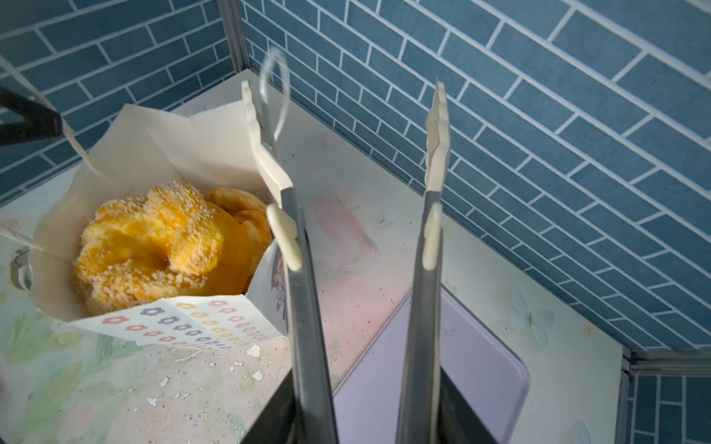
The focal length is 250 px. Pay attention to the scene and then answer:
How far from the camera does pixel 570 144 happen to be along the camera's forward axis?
392 millimetres

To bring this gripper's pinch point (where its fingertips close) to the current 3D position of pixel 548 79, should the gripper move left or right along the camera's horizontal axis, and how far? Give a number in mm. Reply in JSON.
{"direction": "right", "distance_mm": 267}

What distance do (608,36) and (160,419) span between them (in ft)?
2.48

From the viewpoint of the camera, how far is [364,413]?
1.335 ft

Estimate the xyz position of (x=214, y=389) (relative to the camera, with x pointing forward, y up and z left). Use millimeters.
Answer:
(386, -226, 227)

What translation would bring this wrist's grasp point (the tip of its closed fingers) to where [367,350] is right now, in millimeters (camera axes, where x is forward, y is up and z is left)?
(353, -147, -12)

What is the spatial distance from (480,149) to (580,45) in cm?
18.8

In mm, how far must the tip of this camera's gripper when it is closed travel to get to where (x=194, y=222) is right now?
214

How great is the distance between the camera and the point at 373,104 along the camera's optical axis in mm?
563

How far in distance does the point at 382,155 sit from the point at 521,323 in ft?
1.58

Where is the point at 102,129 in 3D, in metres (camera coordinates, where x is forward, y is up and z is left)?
(0.522, 0.202, 0.542)

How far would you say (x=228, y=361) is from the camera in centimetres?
40.3

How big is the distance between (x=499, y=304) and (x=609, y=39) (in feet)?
1.45

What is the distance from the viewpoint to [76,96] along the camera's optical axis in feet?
1.54

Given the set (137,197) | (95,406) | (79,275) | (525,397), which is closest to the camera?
(79,275)

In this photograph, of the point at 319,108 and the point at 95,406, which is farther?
the point at 319,108

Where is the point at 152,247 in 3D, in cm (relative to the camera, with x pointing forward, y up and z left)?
(23.2, -1.3, 19.5)

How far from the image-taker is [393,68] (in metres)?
0.48

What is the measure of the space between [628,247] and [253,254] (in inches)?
24.16

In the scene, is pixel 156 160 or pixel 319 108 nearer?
pixel 156 160

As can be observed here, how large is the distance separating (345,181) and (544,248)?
462 mm

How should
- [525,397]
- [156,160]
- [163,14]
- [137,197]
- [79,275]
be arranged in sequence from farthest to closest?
[163,14], [525,397], [156,160], [137,197], [79,275]

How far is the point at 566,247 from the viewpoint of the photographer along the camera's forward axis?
0.51 meters

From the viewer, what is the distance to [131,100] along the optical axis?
1.790ft

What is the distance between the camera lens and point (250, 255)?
273mm

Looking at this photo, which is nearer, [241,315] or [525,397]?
[241,315]

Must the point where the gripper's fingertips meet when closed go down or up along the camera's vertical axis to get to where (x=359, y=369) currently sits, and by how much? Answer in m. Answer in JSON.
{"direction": "down", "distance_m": 0.170}
